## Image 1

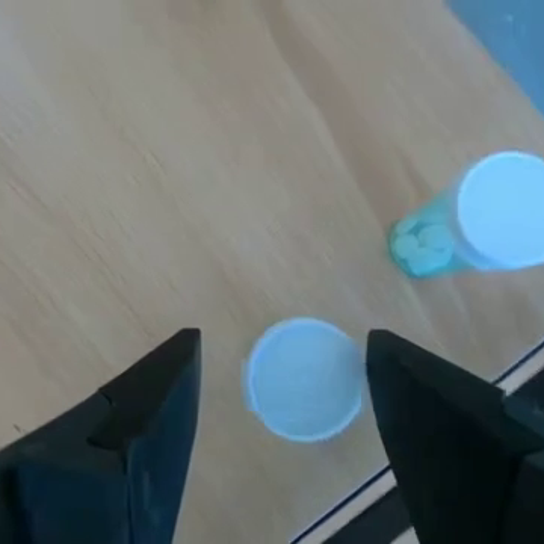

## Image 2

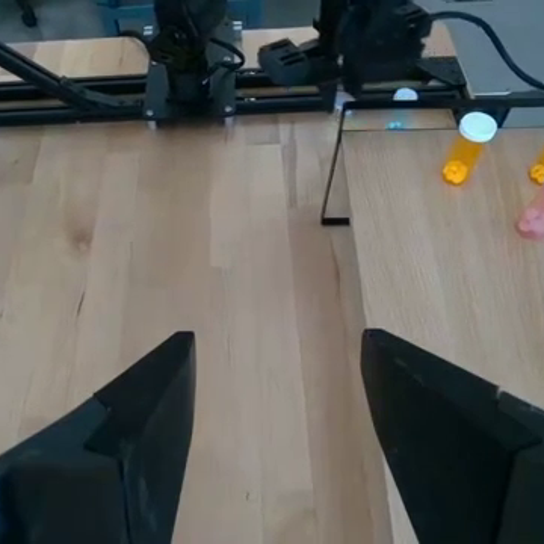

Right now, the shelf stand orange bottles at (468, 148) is 347 mm from the gripper tips.
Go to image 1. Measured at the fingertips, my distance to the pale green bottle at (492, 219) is 54 mm.
